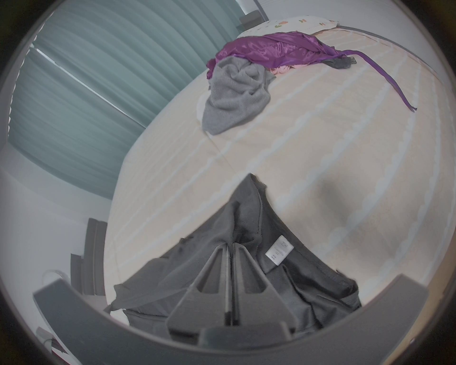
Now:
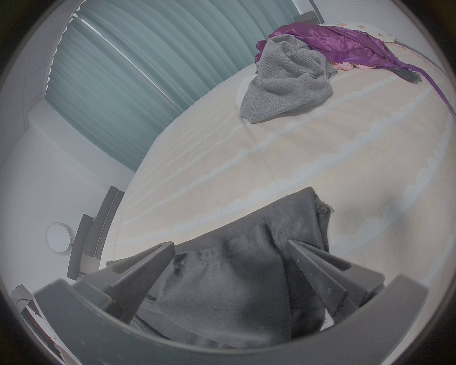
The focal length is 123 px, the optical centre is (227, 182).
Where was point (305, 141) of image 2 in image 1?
[250, 143]
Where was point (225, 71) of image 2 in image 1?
[178, 80]
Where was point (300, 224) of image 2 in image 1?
[252, 194]
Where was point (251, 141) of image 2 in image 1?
[215, 150]
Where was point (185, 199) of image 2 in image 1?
[176, 204]
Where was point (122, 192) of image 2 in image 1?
[103, 221]
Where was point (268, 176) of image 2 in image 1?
[231, 172]
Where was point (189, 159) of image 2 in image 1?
[168, 173]
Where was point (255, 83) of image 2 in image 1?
[210, 102]
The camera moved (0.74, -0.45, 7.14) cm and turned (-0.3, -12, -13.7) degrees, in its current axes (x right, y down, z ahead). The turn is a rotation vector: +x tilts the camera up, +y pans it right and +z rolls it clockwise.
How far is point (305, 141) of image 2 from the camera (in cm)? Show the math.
Same point in image 1: (250, 143)
Lens distortion: too large to triangulate
Estimated depth ≈ 13.2 cm
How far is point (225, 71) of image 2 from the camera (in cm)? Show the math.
Same point in image 1: (178, 80)
Lens distortion: too large to triangulate
Estimated depth ≈ 99.6 cm
